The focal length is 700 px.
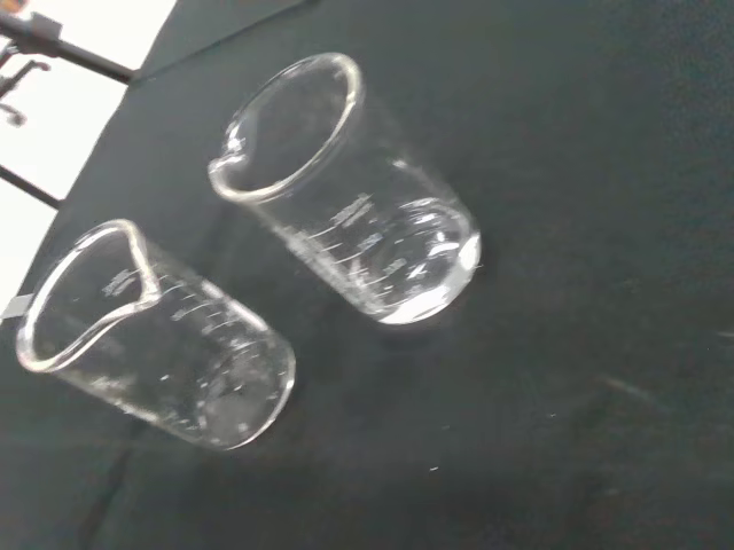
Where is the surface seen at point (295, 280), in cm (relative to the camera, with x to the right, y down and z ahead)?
(-3.9, 0.2, 36.0)

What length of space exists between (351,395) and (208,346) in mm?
63

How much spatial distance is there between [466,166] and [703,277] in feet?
0.42

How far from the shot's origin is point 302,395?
31.1 centimetres

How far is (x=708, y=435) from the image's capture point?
8.16 inches

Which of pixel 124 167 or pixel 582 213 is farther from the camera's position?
pixel 124 167

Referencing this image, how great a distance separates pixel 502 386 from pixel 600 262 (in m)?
0.06

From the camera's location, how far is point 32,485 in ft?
1.27

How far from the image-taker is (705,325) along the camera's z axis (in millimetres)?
226

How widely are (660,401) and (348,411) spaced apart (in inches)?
4.85

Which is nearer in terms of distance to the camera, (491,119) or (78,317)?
(78,317)

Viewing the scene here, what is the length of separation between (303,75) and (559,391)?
0.507 ft

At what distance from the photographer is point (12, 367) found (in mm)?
480

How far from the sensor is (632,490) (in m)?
0.21

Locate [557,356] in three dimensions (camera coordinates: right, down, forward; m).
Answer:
(0.067, 0.029, 0.249)

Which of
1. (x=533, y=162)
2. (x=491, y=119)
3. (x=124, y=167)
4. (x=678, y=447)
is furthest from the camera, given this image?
(x=124, y=167)

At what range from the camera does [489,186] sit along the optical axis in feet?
1.04

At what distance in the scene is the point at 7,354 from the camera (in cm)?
49.4

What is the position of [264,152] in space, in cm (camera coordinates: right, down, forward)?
(-4.3, -5.0, 28.4)

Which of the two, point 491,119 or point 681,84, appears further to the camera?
point 491,119

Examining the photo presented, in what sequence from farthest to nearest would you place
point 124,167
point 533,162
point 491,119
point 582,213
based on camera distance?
point 124,167 → point 491,119 → point 533,162 → point 582,213

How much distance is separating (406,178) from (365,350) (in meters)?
0.08

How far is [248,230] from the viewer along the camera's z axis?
411 mm
